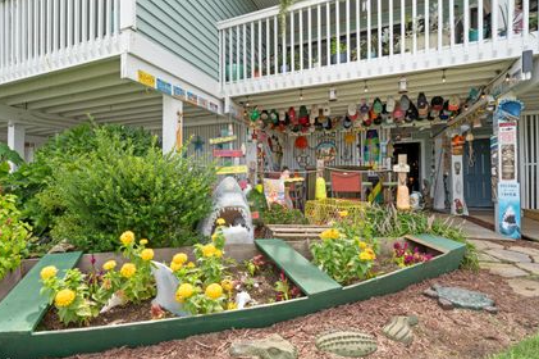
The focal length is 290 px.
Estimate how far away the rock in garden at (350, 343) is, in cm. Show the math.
Endpoints: (315, 343), (377, 343)
True size ≈ 33.4 cm
Size in pixels = 377 - 315 = 62 px
Depth = focal length * true size / size in pixels = 290 * 33.4 / 62 = 156.2 cm
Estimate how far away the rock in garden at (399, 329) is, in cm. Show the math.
Endpoints: (381, 330), (413, 330)
True size ≈ 19.0 cm
Size in pixels = 413 - 381 = 32 px
Depth = focal length * true size / size in pixels = 290 * 19.0 / 32 = 172.2 cm
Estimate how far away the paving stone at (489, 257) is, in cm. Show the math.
Endpoints: (477, 254), (500, 261)
True size ≈ 30.2 cm
Size in pixels = sqrt((500 - 477)^2 + (261 - 254)^2) = 24 px
Depth = focal length * true size / size in pixels = 290 * 30.2 / 24 = 364.9 cm
